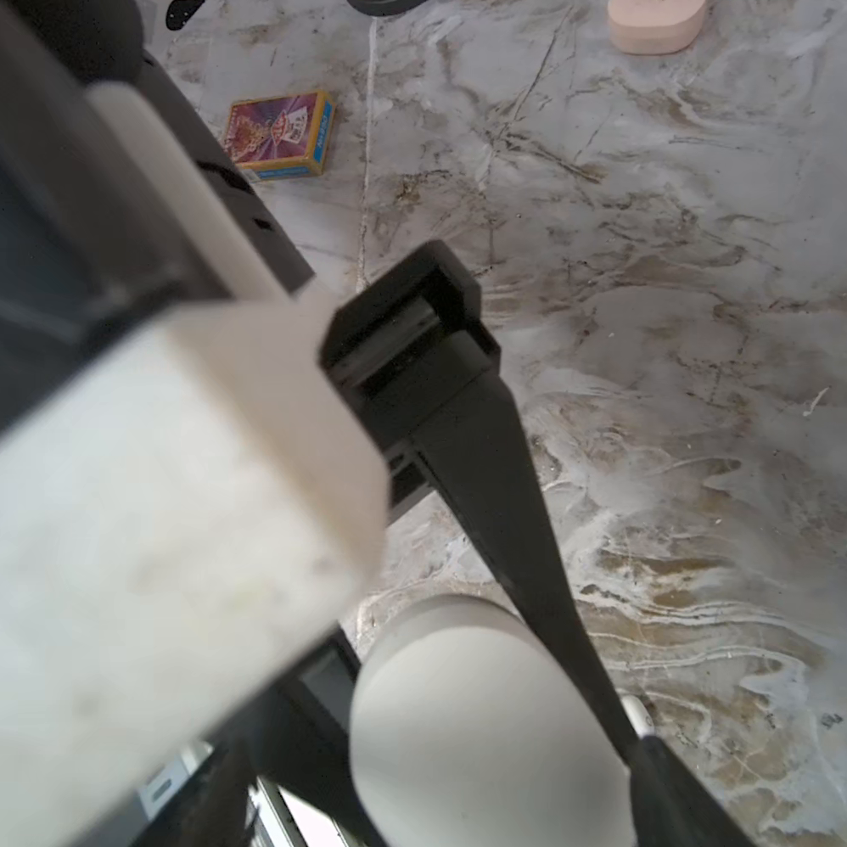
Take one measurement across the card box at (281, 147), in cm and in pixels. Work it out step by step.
Actual size: about 6.4 cm
Endpoints: (276, 97), (284, 177)
Size in the image = sqrt((284 - 276)^2 + (177 - 97)^2) = 80 px
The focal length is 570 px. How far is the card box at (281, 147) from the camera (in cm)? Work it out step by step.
Distance = focal length * actual size / size in the image = 570 * 6.4 / 80 = 45.6 cm
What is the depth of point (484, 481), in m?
0.106
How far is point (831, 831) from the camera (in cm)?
25.5
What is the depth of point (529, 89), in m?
0.401
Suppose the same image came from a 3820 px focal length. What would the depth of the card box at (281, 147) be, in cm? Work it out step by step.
Distance = focal length * actual size / size in the image = 3820 * 6.4 / 80 = 305.6 cm
